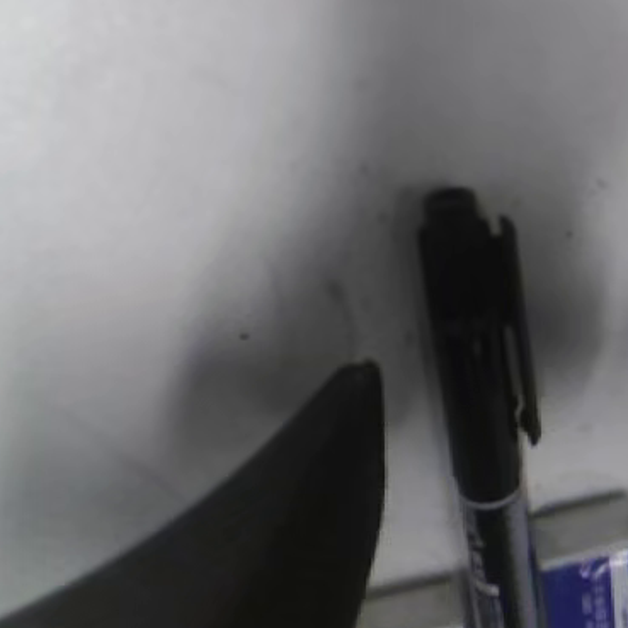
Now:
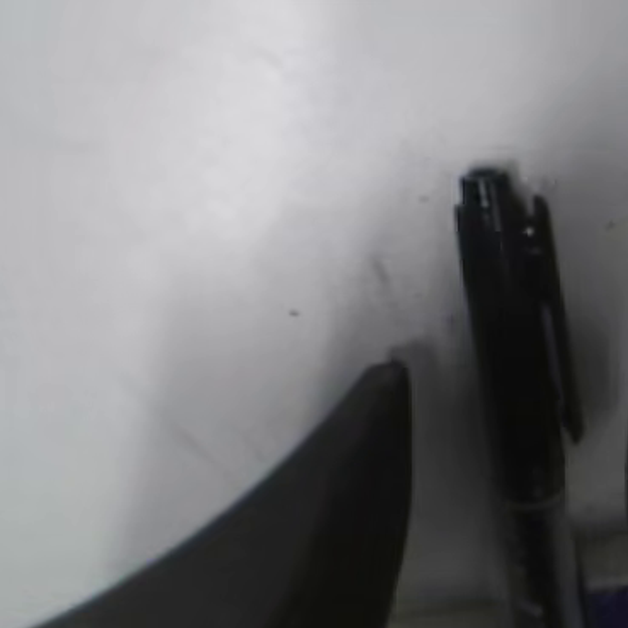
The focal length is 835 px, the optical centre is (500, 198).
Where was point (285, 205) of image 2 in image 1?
[231, 227]
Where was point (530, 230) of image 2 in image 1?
[494, 249]
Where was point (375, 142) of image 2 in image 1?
[329, 160]
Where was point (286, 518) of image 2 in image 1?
on the gripper
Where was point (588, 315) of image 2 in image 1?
[543, 319]
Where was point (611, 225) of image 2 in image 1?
[570, 234]
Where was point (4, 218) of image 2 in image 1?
out of view
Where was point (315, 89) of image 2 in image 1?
[263, 106]
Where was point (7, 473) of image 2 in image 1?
out of view
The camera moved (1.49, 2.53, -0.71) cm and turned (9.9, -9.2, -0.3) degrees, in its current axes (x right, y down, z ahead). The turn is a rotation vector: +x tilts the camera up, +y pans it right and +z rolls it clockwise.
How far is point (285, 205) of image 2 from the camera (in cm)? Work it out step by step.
In image 1: (231, 227)
Lens distortion: small
Without the rotation = (231, 227) rotated by (-9.9, 9.2, 0.3) degrees = (369, 369)
Shift in y = 369 - 205 = 164 px
Pixels from centre = 369 - 198 = 171 px
Depth = (focal length · move down - pixels from centre · move ahead) / shift = (835 · 2.53 - 171 · (-0.71)) / 164 = (2112.55 - (-121.41)) / 164 = 2233.96 / 164 = 13.6 cm
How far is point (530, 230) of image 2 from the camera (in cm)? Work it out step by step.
In image 1: (494, 249)
Lens distortion: small
Without the rotation = (494, 249) rotated by (-9.9, 9.2, 0.3) degrees = (630, 399)
Shift in y = 399 - 230 = 169 px
Pixels from centre = 399 - 198 = 201 px
Depth = (focal length · move down - pixels from centre · move ahead) / shift = (835 · 2.53 - 201 · (-0.71)) / 169 = (2112.55 - (-142.71)) / 169 = 2255.26 / 169 = 13.3 cm
